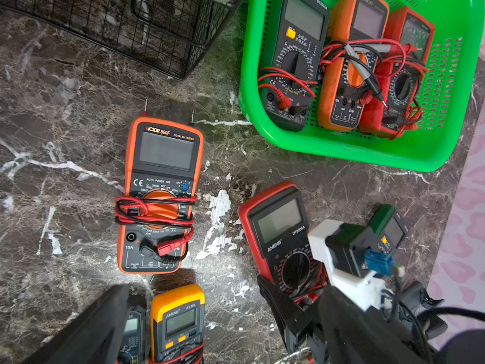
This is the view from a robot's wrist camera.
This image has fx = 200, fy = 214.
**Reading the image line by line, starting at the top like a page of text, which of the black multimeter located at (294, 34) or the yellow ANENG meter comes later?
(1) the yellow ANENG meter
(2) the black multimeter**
(1)

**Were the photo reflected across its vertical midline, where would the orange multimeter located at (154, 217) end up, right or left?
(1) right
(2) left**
(1)

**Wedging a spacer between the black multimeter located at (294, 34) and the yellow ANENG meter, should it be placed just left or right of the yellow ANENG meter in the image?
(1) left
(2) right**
(2)

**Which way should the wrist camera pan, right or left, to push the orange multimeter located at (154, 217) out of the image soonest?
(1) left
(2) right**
(2)

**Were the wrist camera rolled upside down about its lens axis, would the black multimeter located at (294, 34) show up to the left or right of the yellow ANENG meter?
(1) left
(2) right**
(1)

